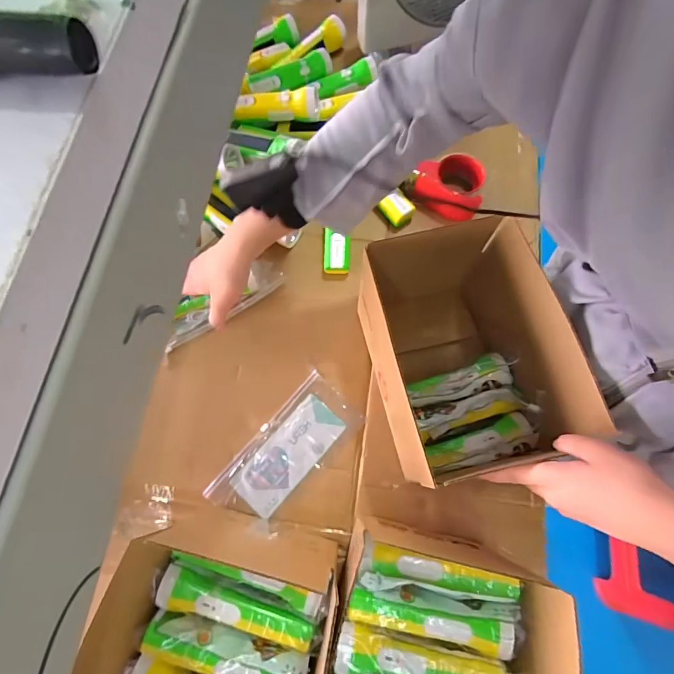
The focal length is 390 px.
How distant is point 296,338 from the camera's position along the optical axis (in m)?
0.64

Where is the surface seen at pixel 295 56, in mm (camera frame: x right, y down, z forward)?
(-82, -554, 768)

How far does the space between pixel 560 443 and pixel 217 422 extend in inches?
17.51

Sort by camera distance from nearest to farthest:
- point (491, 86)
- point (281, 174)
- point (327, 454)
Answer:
1. point (491, 86)
2. point (281, 174)
3. point (327, 454)

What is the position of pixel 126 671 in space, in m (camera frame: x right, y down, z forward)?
(-0.213, 0.339, 0.394)

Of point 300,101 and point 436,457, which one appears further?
point 300,101

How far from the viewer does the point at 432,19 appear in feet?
2.42

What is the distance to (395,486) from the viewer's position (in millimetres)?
552

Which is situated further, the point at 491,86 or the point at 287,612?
the point at 287,612

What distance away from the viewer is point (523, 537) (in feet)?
1.71

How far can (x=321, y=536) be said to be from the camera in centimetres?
52.4

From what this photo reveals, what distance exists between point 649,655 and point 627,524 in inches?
65.69

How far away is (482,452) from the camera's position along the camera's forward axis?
0.49 m

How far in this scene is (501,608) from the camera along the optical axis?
0.41 metres

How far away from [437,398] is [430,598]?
224 mm

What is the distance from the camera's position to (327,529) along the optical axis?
53.1cm

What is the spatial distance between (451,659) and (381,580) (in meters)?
0.10

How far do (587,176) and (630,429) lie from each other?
292mm

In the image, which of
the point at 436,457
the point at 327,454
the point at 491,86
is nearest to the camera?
the point at 491,86

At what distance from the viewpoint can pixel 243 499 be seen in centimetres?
53.8

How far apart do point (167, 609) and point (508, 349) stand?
51.1 centimetres

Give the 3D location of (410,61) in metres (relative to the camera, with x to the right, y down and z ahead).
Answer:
(0.061, -0.232, 0.328)

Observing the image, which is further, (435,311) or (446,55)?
(435,311)
